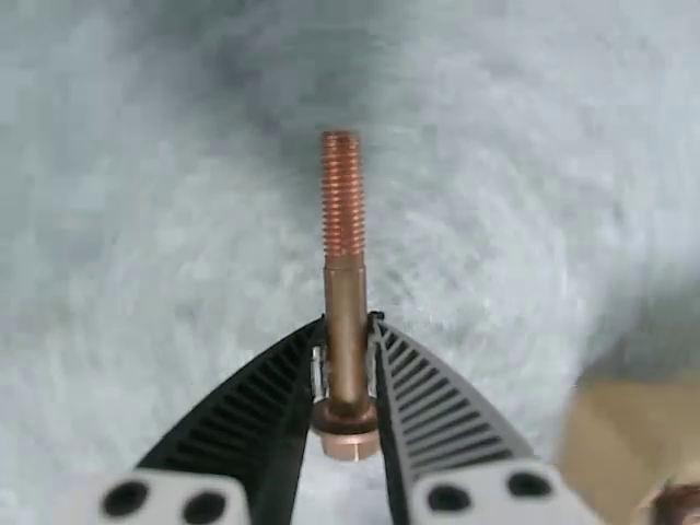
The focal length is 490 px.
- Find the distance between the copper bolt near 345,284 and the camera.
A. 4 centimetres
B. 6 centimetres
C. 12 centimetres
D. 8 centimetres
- C
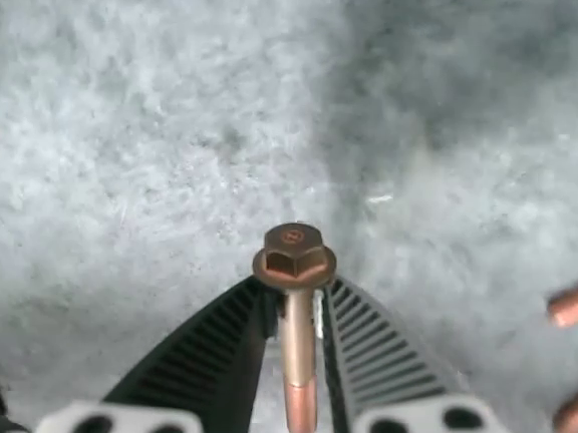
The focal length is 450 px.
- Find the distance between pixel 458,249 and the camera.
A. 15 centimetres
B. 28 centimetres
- A
